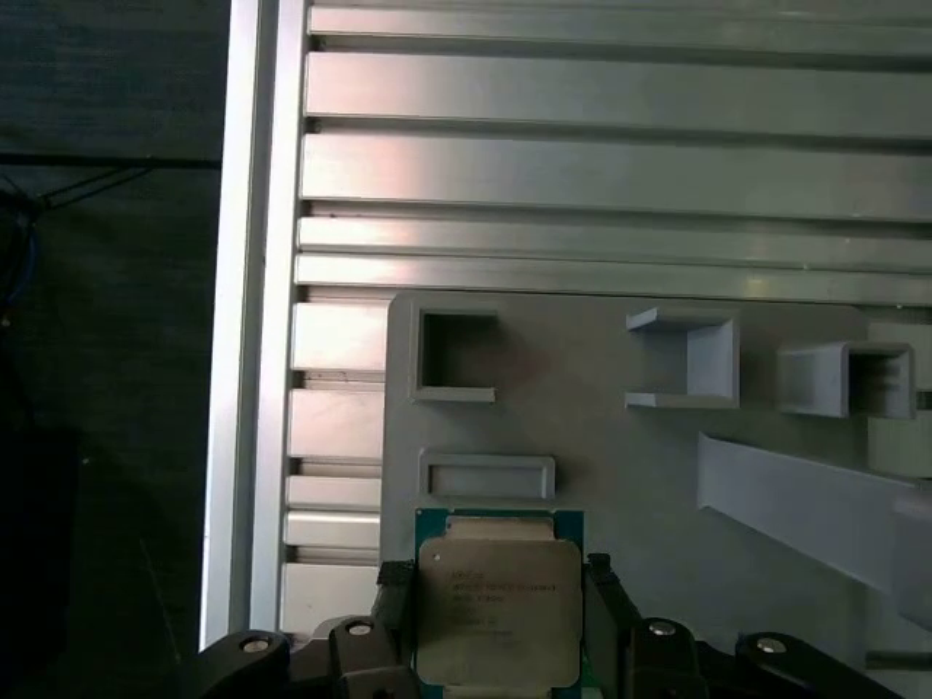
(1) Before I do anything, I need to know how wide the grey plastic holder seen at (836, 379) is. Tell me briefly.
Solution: Around 2.9 cm, I'd say.
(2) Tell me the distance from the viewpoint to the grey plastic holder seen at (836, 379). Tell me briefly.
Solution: About 22.1 cm.
